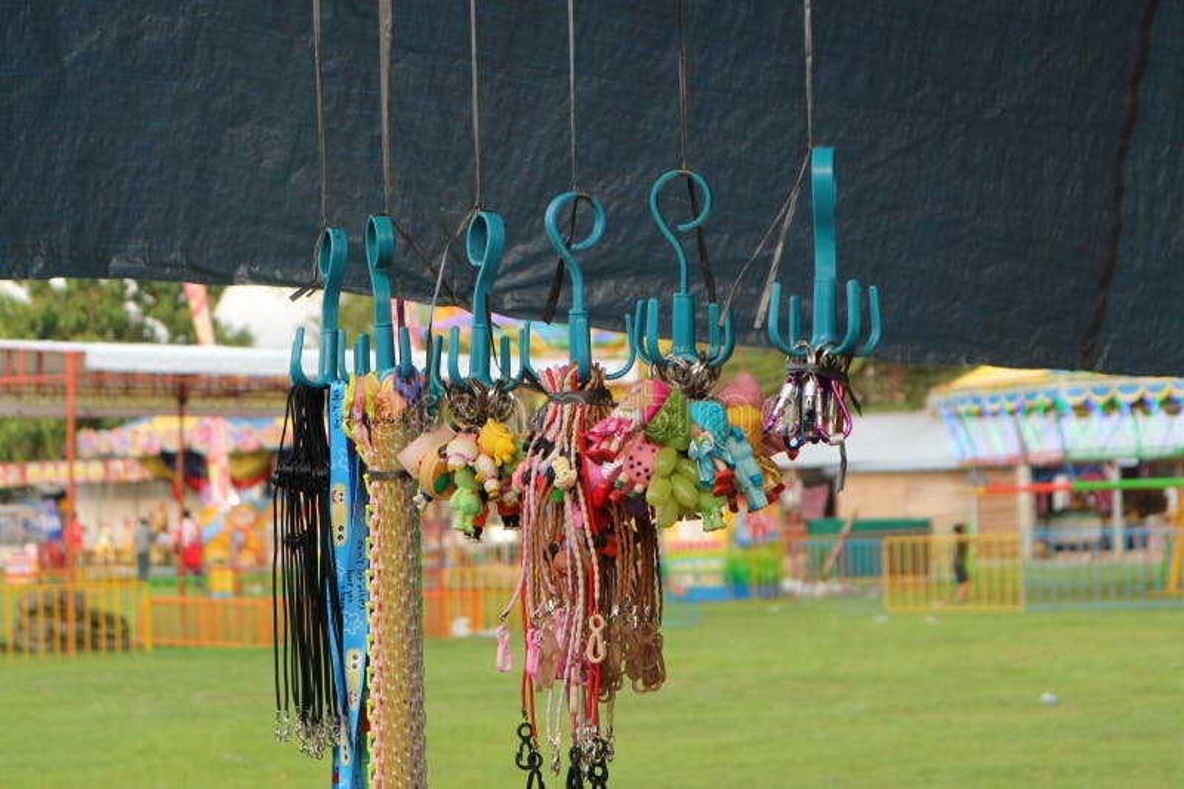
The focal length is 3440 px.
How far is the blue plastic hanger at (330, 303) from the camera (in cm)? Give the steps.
Endpoints: (327, 227), (312, 387)
Real span: about 22.1 cm
Span in the image = sqrt((327 - 312)^2 + (387 - 227)^2) = 161 px
Distance from the camera = focal length * real span / span in the image = 3440 * 22.1 / 161 = 472.2 cm
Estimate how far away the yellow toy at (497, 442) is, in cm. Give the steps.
Endpoints: (480, 428), (515, 456)
Real span: about 5.6 cm
Span in the image = sqrt((515 - 480)^2 + (456 - 428)^2) = 45 px
Distance from the camera = focal length * real span / span in the image = 3440 * 5.6 / 45 = 428.1 cm
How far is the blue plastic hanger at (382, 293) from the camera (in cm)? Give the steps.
Endpoints: (381, 215), (393, 371)
Real span: about 20.4 cm
Span in the image = sqrt((393 - 381)^2 + (371 - 215)^2) = 156 px
Distance from the camera = focal length * real span / span in the image = 3440 * 20.4 / 156 = 449.8 cm
